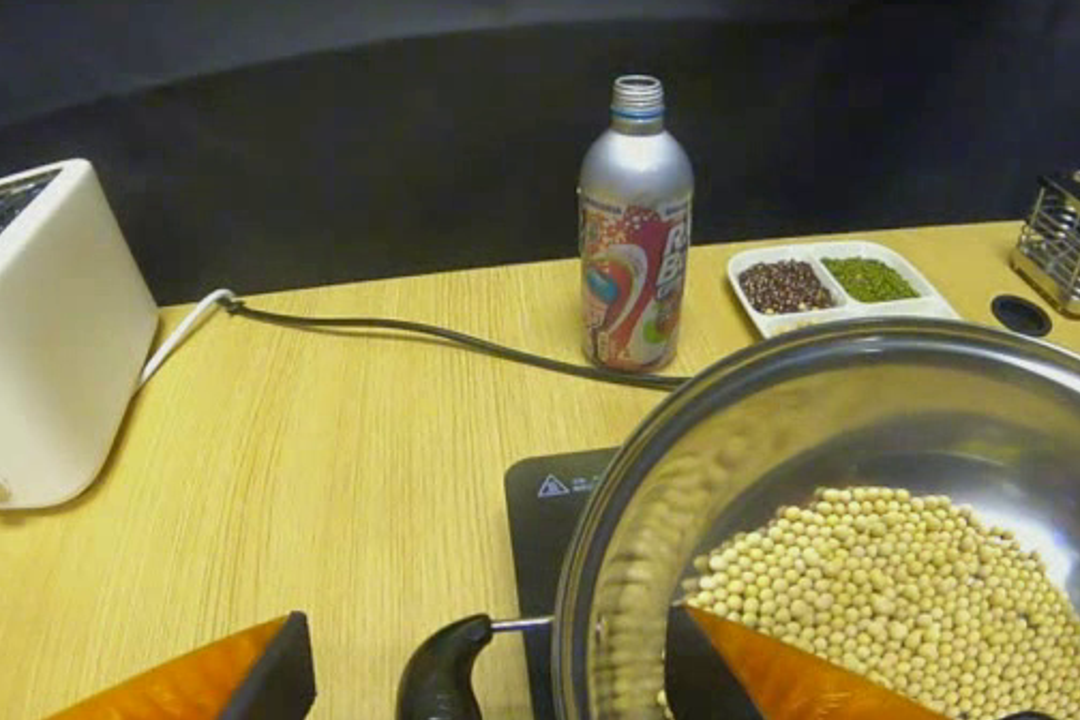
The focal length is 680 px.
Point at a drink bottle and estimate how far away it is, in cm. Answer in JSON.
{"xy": [635, 228], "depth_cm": 32.8}
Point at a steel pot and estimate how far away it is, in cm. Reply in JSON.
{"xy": [918, 605], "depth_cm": 19.0}
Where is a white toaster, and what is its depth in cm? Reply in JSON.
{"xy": [3, 335], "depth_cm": 27.9}
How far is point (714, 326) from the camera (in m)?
0.419
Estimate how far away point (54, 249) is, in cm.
33.4
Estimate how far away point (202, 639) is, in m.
0.270
